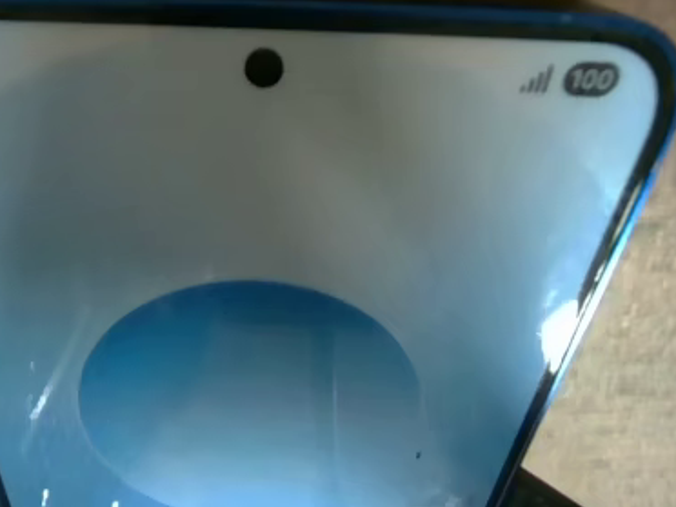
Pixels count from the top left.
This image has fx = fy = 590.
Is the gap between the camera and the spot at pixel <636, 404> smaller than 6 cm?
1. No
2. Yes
1.
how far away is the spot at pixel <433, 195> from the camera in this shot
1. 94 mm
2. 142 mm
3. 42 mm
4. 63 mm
4.
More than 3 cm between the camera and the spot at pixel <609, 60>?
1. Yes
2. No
1.
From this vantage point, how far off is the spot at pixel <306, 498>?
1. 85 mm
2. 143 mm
1.
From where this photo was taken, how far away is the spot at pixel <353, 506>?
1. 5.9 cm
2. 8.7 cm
2.
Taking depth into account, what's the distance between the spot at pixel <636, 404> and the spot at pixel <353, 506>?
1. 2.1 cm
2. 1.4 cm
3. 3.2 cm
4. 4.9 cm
4.
